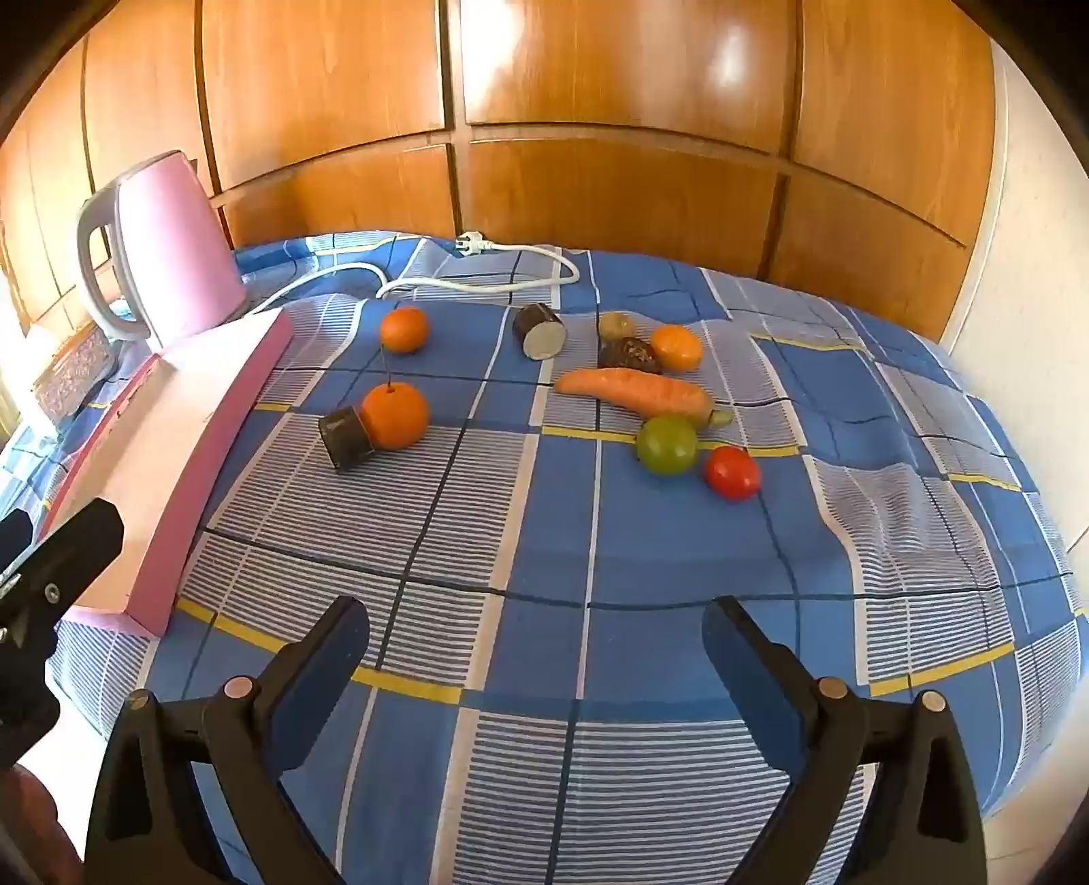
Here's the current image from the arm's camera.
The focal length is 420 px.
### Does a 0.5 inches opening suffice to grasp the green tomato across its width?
No

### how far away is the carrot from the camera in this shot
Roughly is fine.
9 inches from the camera.

